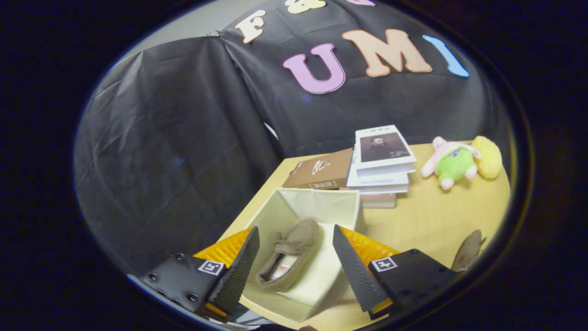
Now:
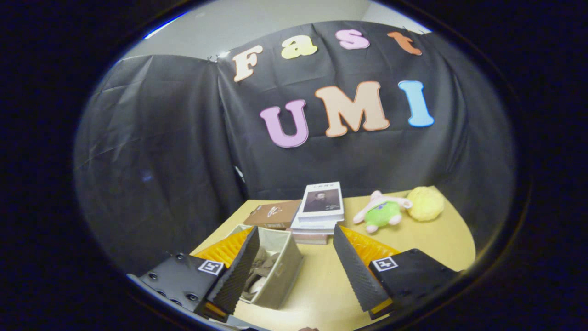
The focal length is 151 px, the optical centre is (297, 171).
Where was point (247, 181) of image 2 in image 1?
[281, 138]
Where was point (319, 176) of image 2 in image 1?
[365, 123]
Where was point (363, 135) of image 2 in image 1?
[408, 77]
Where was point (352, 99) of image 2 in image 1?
[385, 41]
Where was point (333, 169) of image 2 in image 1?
[381, 114]
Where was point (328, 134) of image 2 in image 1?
[369, 74]
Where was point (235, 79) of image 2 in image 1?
[244, 41]
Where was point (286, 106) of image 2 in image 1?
[312, 51]
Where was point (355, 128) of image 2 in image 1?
[399, 69]
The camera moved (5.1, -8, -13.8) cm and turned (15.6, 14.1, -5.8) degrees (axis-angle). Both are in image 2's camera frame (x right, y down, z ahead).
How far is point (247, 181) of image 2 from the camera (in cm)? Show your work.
Same point in image 1: (281, 138)
Lens distortion: small
With the camera's turn undone = (281, 138) rotated by (-15.6, -14.1, 5.8) degrees = (244, 176)
Disparity in y = 176 - 181 = -5 px, too small to triangulate
Estimated depth: about 111.0 cm
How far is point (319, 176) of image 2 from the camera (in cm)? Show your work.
Same point in image 1: (365, 123)
Lens distortion: too large to triangulate
Estimated depth: about 96.7 cm
